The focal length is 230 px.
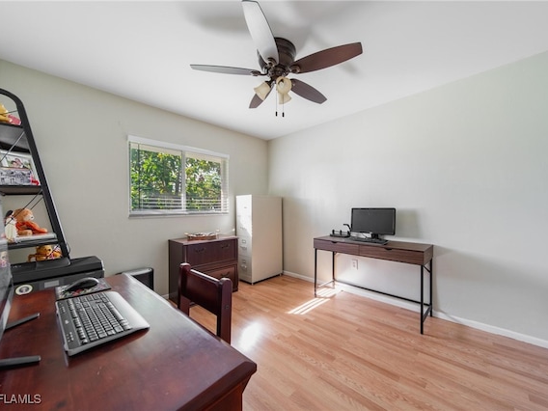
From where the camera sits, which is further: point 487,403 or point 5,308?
point 487,403

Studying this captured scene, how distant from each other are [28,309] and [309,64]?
82.7 inches

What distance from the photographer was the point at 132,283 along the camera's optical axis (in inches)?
55.6

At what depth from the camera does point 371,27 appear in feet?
5.42

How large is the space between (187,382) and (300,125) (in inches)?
139

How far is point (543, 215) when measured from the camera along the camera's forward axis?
6.19 ft

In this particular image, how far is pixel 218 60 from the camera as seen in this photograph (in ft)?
6.81

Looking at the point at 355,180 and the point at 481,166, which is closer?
the point at 481,166

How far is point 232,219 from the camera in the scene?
12.7 feet

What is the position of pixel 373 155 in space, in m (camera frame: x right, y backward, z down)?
(1.29, -2.96, -0.64)

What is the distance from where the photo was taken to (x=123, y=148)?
9.06 ft

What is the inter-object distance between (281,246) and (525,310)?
2.92 meters

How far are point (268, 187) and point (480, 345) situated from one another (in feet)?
11.3

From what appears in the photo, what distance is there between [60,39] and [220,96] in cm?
132

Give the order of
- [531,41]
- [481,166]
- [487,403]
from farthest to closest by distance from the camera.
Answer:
[481,166], [531,41], [487,403]

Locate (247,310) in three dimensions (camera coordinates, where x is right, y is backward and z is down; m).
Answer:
(-0.30, -2.70, 1.20)

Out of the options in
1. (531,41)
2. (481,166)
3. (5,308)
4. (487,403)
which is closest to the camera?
(5,308)

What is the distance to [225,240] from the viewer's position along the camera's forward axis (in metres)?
3.30

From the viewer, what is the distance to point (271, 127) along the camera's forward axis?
12.2ft

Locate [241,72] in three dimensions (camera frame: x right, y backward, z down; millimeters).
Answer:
(-242, -1810, -1017)

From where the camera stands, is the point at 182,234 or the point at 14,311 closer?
the point at 14,311

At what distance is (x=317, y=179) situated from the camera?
11.7 ft

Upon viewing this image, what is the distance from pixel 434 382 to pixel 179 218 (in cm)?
309
